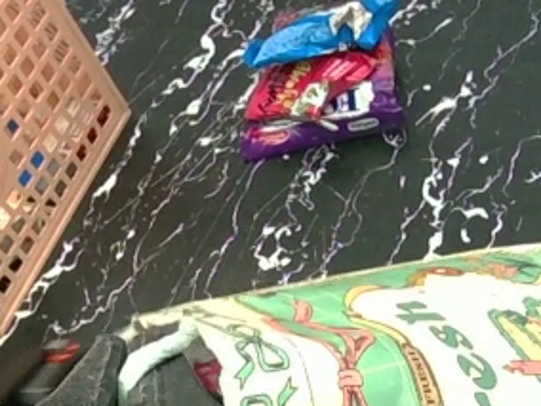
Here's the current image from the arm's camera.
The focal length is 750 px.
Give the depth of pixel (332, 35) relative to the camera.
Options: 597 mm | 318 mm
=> 597 mm
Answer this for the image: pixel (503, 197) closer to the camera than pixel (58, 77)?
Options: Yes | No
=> Yes
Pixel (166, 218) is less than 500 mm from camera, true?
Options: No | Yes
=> No
